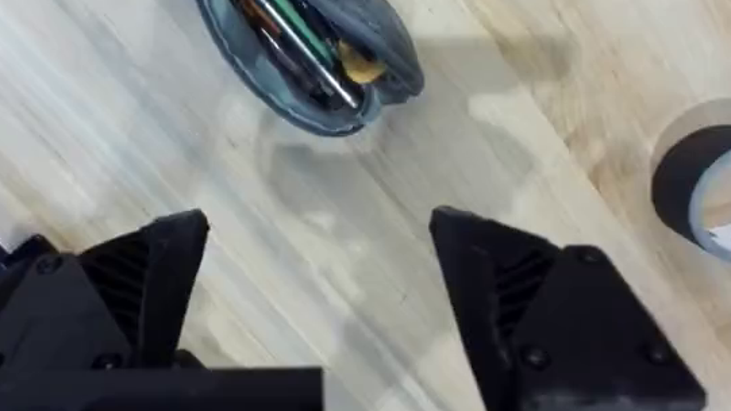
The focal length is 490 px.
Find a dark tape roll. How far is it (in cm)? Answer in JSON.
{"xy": [697, 158], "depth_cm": 35.3}
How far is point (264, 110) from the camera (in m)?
0.40
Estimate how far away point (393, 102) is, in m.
0.36
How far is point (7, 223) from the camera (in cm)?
45.4
